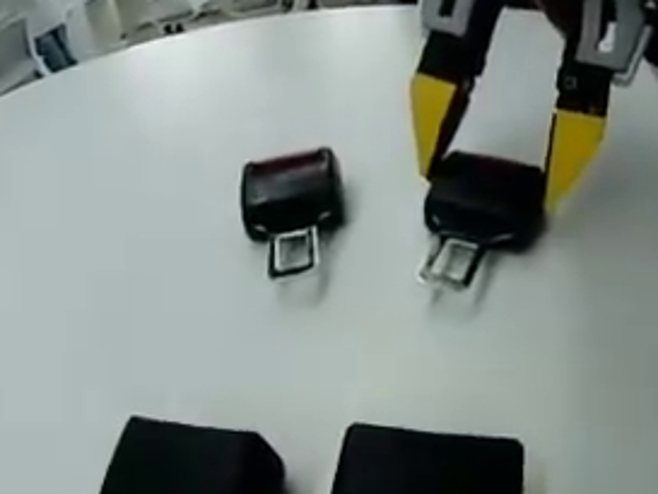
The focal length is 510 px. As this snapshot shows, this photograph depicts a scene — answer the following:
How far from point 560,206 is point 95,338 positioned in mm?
237

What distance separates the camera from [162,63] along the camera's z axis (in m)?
0.581

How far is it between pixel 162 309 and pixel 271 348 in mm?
64

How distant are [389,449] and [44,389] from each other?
17.3 cm

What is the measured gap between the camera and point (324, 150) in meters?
0.263

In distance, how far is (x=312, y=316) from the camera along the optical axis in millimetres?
208

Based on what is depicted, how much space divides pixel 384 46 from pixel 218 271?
12.41 inches

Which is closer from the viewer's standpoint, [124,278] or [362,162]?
[124,278]

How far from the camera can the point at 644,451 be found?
13.7 centimetres

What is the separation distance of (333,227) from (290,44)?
0.344 metres

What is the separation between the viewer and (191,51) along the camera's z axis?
590 millimetres

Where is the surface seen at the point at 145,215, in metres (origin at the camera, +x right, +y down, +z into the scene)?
(-0.111, -0.023, 0.298)

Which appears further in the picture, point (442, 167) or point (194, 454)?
point (442, 167)

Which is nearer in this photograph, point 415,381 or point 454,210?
point 415,381

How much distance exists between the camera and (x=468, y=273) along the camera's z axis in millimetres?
207

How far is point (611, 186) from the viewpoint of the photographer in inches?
9.78

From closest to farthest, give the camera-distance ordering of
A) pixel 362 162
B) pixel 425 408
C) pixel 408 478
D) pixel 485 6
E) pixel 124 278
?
pixel 408 478, pixel 425 408, pixel 485 6, pixel 124 278, pixel 362 162

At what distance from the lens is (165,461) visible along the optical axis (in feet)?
0.436

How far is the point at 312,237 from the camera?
23.6 centimetres

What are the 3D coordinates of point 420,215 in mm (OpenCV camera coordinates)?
(44, -16, 247)

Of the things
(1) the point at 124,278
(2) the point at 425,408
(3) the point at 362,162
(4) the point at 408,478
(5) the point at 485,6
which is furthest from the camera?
(3) the point at 362,162

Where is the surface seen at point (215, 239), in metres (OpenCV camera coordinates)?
(-0.058, -0.005, 0.262)

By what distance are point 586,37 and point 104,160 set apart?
346mm
